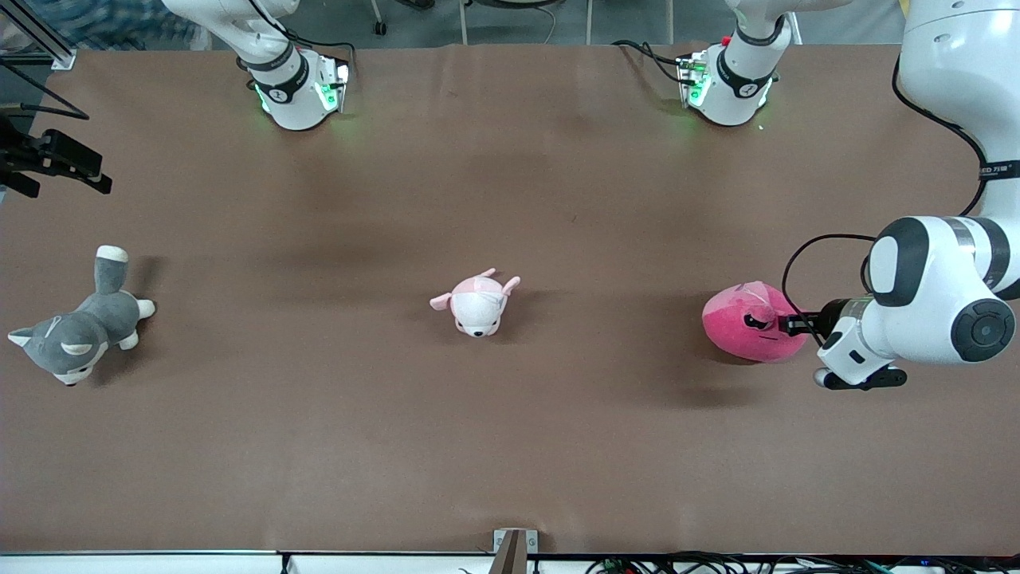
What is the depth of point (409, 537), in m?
0.97
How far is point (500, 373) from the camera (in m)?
1.07
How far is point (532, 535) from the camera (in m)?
0.96
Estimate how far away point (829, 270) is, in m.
1.14
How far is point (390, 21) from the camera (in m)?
2.46
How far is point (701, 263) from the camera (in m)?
1.15
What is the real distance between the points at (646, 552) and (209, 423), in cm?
87.9
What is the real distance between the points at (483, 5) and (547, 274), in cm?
191.4
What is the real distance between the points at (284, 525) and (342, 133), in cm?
87.6
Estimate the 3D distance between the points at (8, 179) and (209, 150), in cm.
69.6
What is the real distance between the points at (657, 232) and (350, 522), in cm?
86.5
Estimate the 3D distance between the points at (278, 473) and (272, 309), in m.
0.34
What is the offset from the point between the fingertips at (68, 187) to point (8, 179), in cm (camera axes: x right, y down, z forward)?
-4.4, -0.3, -3.3
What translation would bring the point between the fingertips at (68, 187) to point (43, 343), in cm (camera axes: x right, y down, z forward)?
-28.4, 22.5, 28.3
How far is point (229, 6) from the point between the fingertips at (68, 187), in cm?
49.3
